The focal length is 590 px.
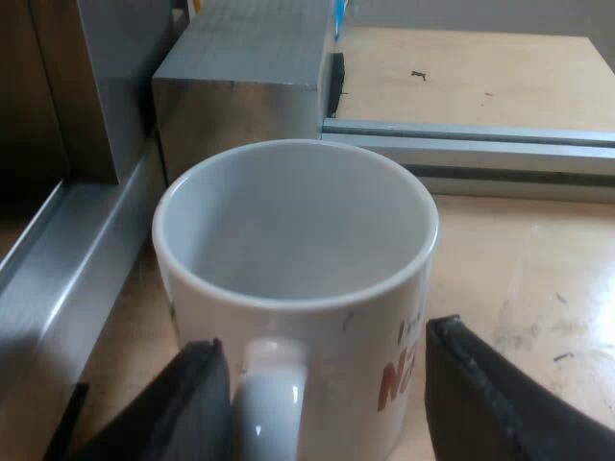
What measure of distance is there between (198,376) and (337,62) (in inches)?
16.43

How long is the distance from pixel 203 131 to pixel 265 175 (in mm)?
94

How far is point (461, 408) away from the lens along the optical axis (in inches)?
4.00

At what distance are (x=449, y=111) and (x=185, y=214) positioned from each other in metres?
0.288

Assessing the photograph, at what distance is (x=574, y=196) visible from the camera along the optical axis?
1.094 ft

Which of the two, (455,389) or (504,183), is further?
(504,183)

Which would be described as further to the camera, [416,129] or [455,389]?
[416,129]

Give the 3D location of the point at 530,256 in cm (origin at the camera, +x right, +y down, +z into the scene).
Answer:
(10.9, 0.8, 29.9)

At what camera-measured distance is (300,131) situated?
0.280 meters

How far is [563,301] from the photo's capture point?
0.276 meters

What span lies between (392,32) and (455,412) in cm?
49.3

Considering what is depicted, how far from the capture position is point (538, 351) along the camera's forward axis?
0.252m

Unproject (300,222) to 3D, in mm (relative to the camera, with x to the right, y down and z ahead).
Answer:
(-6, -7, 216)

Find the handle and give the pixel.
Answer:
(274, 403)

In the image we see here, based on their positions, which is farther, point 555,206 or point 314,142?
point 555,206

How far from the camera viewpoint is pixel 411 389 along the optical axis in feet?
0.774

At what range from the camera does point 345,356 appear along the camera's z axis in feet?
0.507

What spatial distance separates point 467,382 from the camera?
98mm

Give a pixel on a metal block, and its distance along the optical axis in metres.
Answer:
[240,86], 0.269 metres
